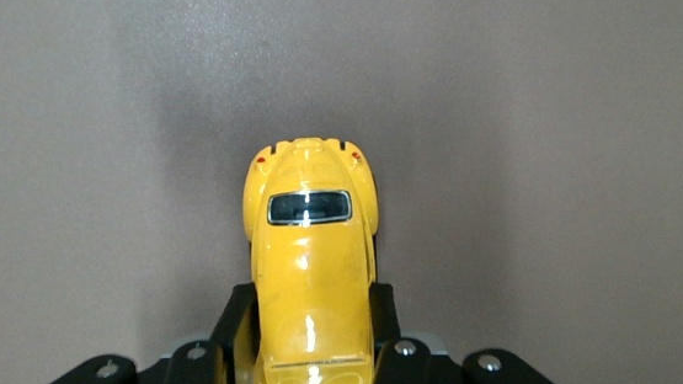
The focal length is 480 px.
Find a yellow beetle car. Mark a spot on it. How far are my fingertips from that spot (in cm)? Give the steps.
Where the fingertips would meet: pixel (313, 307), depth ≈ 16.4 cm
Yellow beetle car: pixel (310, 196), depth ≈ 15.6 cm
Ahead = object depth − fingertip depth = 15.6 − 16.4 = -0.8 cm
Right of the fingertips ≈ 0.0 cm
Down from the fingertips ≈ -3.9 cm
Distance = √(ahead² + right² + down²) = √((-0.8)² + 0.0² + (-3.9)²) = 4.0 cm
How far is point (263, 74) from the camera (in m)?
0.180
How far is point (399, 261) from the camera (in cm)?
18.9
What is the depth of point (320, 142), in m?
0.167
